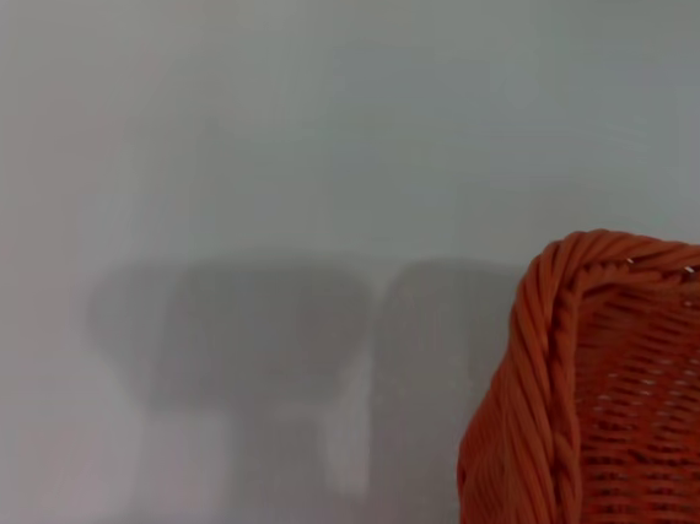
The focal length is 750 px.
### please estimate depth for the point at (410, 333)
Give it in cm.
Around 30.5 cm.

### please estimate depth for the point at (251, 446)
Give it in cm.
Around 26.9 cm.

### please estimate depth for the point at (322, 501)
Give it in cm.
Around 26.7 cm.

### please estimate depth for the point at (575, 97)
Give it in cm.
Around 38.3 cm.

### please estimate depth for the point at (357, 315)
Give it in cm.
Around 30.1 cm.

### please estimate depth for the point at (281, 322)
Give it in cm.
Around 29.1 cm.

